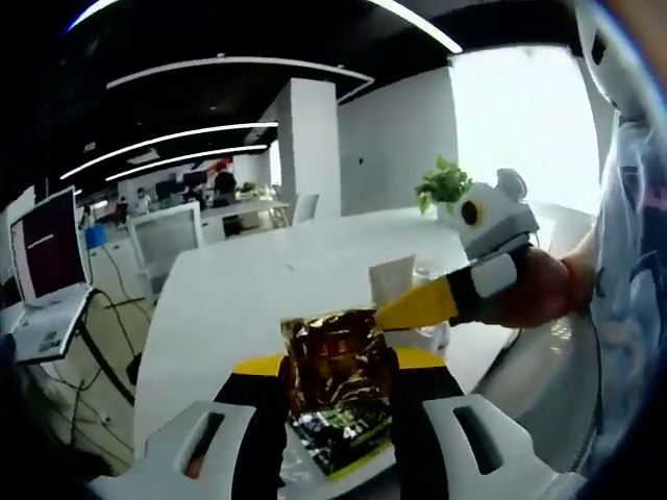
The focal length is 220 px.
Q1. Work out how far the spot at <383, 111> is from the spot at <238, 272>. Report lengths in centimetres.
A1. 334cm.

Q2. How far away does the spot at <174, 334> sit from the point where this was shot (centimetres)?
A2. 36cm.

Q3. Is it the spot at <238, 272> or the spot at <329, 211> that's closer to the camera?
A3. The spot at <238, 272>.

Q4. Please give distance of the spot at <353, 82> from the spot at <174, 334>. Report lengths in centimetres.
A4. 396cm.

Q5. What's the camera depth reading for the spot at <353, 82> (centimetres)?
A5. 291cm.

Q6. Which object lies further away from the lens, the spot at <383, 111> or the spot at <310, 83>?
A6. The spot at <383, 111>.

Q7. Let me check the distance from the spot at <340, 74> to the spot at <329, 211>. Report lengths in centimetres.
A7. 222cm.

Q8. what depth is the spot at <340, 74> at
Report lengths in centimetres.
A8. 261cm.

